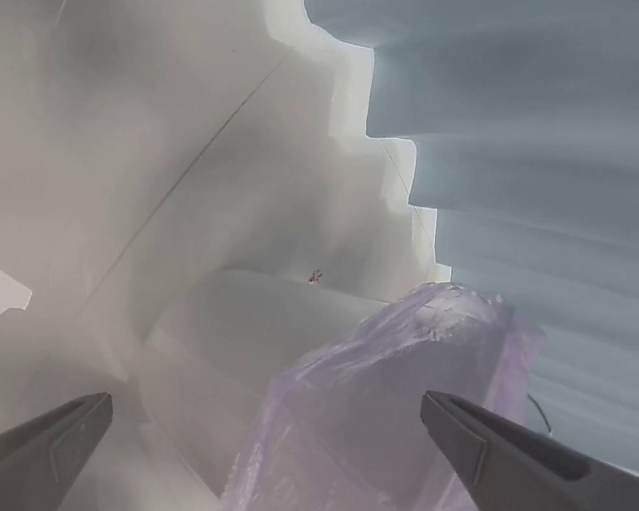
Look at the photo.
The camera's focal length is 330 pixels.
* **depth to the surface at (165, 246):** 362 mm.
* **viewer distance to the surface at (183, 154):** 352 mm.
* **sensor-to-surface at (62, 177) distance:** 259 mm.
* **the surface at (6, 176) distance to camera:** 217 mm.
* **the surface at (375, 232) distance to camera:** 676 mm.
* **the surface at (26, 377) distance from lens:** 268 mm.
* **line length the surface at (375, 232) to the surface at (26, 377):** 619 mm.
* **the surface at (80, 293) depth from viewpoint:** 303 mm.
